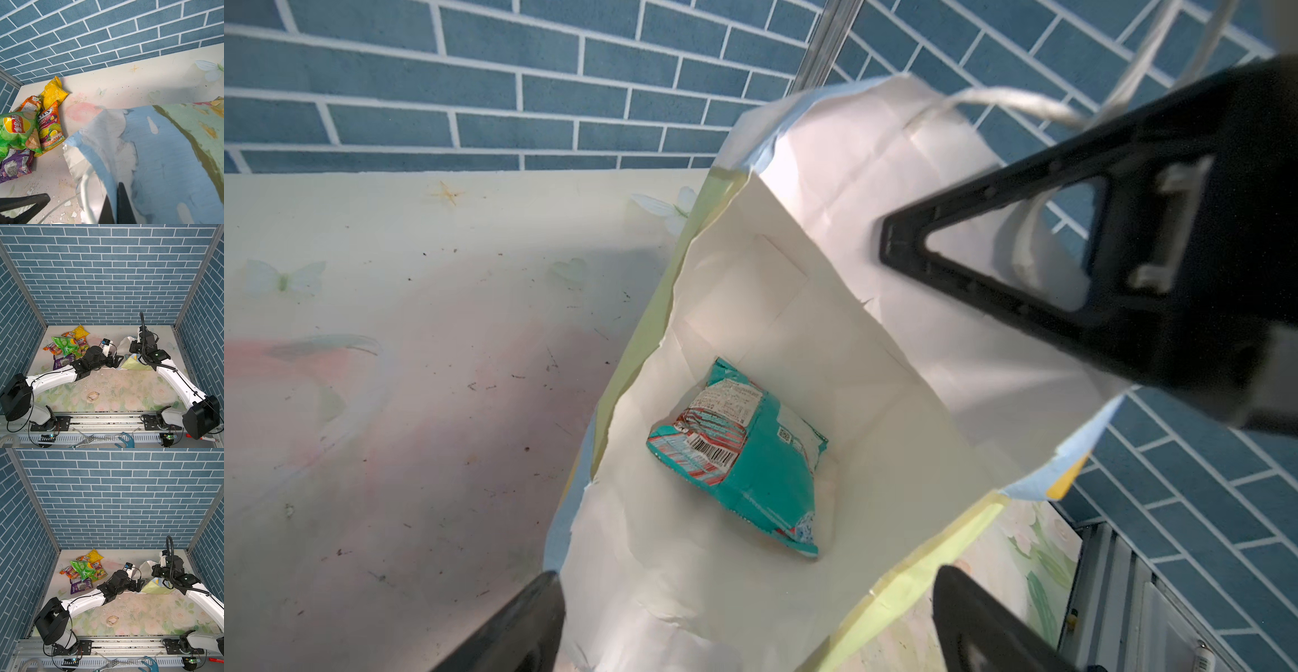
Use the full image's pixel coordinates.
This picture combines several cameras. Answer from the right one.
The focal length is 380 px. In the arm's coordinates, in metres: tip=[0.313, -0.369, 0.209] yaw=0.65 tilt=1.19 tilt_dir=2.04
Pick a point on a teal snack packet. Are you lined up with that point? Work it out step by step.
Teal snack packet: at (742, 460)
Where the gripper would land if lowered vertically: (611, 657)
Offset right in the image ≈ 0.053 m
Offset up in the image ≈ 0.098 m
Image right, in the arm's axes = (cos(yaw), sin(yaw)) = (cos(0.65), sin(0.65)) = (0.796, 0.605)
Image up, in the arm's axes = (-sin(yaw), cos(yaw)) = (-0.605, 0.796)
Move = offset right × image right + offset up × image up = 0.053 × (0.796, 0.605) + 0.098 × (-0.605, 0.796) = (-0.017, 0.110) m
Target = tip + move = (0.313, -0.369) + (-0.017, 0.110) = (0.296, -0.259) m
Length of the move = √((-0.017)² + 0.110²) = 0.111 m
Lined up (within 0.02 m)? 0.111 ≥ 0.02, so no
